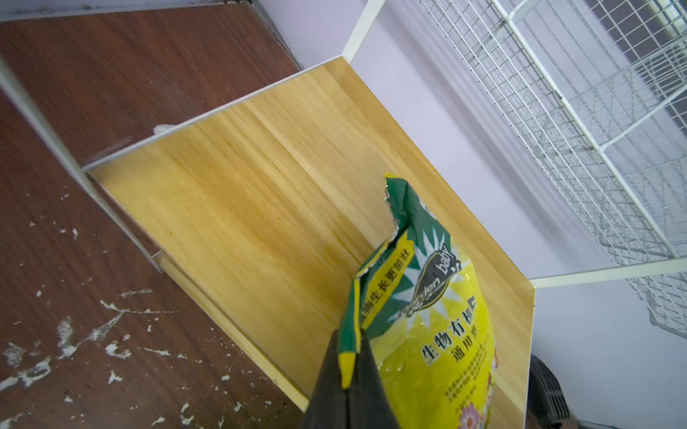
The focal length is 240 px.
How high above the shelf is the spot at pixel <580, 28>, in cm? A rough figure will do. It's 11 cm up.
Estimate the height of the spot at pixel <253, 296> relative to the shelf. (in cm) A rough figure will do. It's 0 cm up.
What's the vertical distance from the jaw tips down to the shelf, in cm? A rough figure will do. The tips are 4 cm up.
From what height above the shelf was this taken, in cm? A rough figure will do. The camera is at 13 cm.
